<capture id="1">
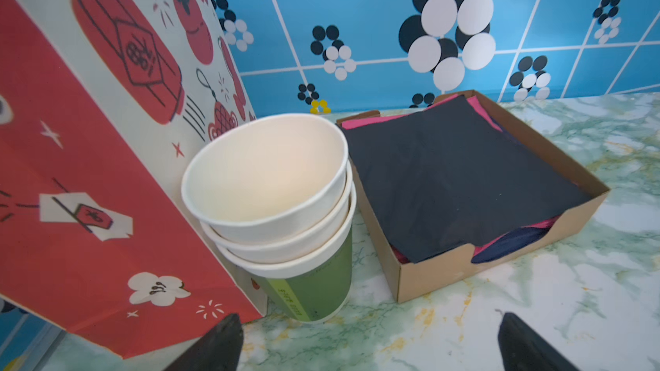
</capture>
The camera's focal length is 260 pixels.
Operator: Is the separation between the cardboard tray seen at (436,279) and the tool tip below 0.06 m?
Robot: No
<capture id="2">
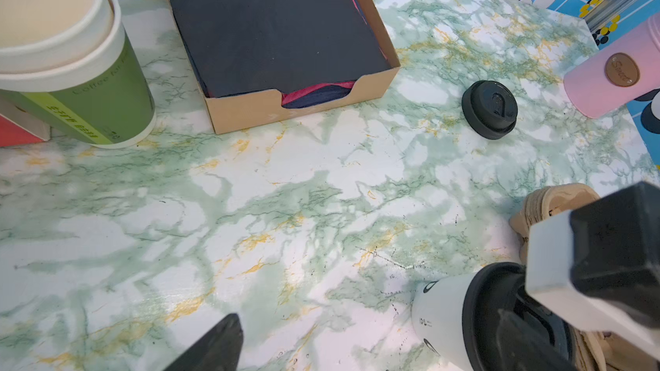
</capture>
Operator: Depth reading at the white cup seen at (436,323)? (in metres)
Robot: 0.230 m
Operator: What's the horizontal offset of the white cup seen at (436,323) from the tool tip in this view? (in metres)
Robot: Right: 0.063 m
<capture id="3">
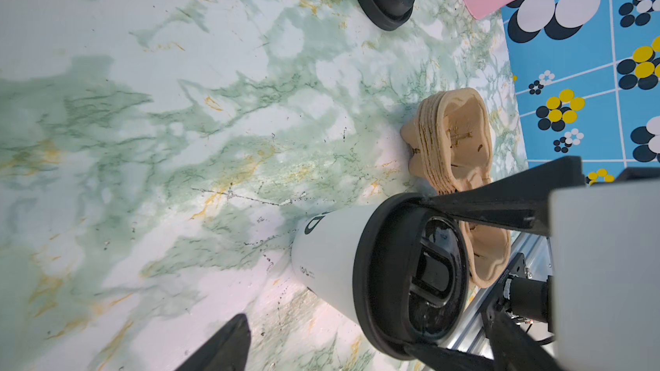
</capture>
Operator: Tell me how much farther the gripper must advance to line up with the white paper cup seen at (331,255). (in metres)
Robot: 0.066 m
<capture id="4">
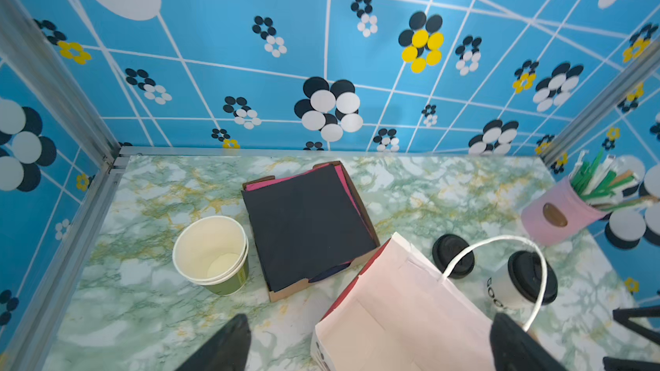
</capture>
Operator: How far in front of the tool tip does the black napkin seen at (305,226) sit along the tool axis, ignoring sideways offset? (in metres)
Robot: 0.345 m
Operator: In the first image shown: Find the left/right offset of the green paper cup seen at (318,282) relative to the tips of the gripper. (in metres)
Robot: Left: 0.030 m
